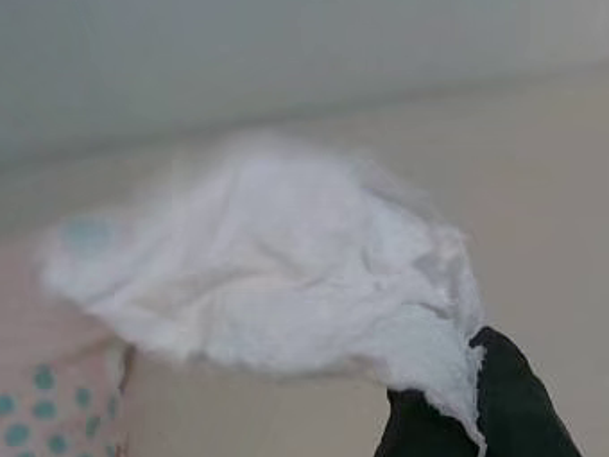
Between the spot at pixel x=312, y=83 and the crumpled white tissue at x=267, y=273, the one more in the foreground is the crumpled white tissue at x=267, y=273.
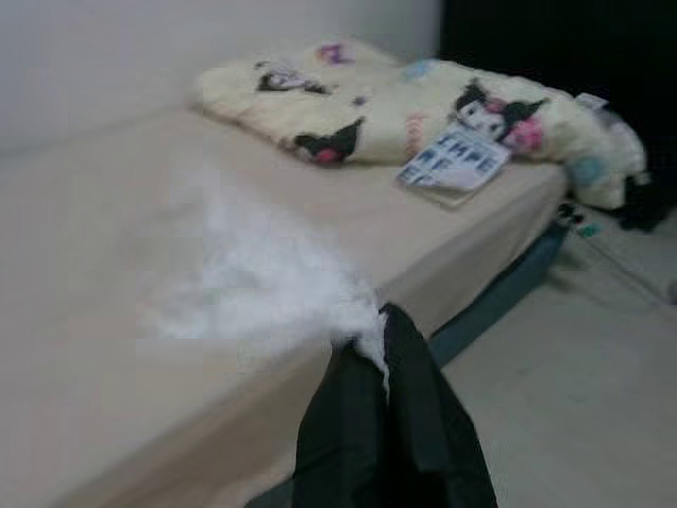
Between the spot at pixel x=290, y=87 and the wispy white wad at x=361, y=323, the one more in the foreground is the wispy white wad at x=361, y=323.
